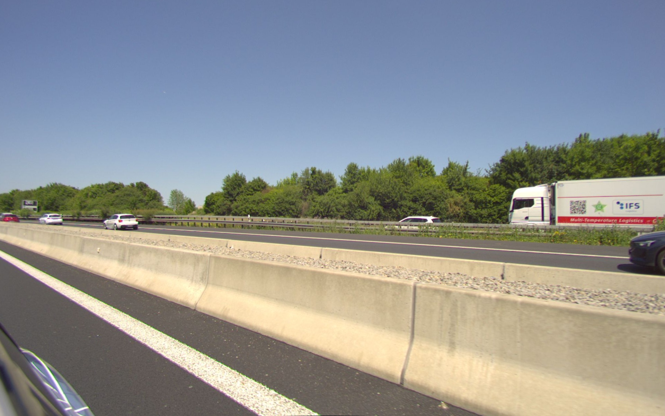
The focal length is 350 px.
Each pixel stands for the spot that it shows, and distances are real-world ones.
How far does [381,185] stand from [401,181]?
3.73 meters

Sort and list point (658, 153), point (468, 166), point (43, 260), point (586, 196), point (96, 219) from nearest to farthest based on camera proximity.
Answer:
point (43, 260) < point (586, 196) < point (658, 153) < point (468, 166) < point (96, 219)

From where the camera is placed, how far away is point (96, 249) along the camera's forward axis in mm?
8823

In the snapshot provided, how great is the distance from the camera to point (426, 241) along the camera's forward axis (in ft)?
55.8

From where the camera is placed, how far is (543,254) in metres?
11.5

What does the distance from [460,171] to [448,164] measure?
13.7 m

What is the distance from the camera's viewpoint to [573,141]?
49.0 meters

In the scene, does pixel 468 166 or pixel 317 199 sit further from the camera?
pixel 317 199

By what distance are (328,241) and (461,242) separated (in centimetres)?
629

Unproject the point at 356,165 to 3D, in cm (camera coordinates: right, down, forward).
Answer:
(510, -704, 6134)

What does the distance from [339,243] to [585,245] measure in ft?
32.9

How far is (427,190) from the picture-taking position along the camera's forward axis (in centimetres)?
5182

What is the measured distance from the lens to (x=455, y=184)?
52285 mm

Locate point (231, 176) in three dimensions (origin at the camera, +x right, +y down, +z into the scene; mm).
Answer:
(-21715, -6661, 78192)

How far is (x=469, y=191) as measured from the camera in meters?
48.1

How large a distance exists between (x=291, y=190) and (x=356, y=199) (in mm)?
16082

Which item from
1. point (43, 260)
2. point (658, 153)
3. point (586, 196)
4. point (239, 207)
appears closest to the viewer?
point (43, 260)

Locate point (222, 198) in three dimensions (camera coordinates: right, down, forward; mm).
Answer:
(-23835, -1901, 78701)

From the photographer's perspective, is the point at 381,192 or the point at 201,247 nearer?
the point at 201,247

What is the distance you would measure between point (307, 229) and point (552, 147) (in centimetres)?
3901

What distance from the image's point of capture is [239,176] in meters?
76.2

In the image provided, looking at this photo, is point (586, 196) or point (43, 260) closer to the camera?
point (43, 260)

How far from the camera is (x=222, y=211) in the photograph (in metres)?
74.0
